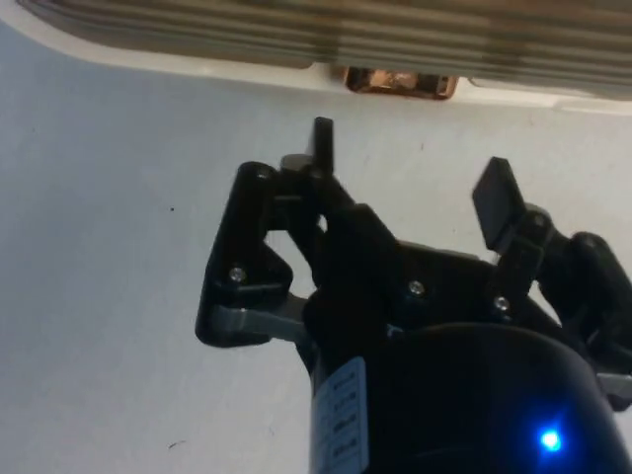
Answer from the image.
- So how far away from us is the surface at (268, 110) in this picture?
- Its depth is about 383mm.
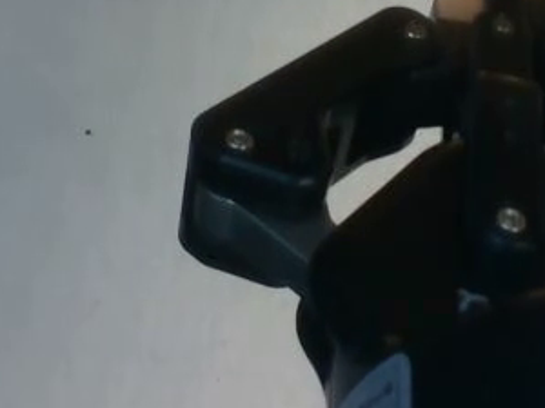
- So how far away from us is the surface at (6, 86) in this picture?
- Its depth is about 420mm.
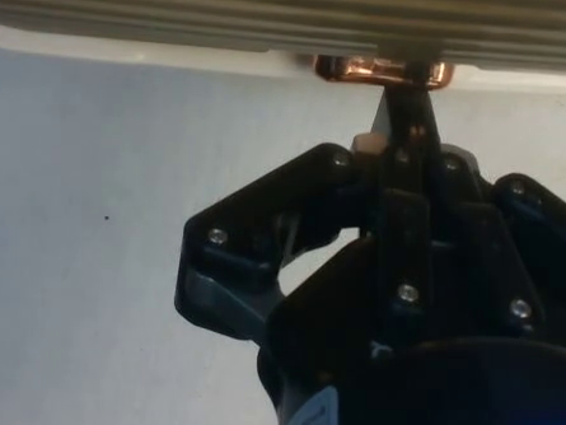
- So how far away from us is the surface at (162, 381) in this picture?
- Its depth is about 465mm.
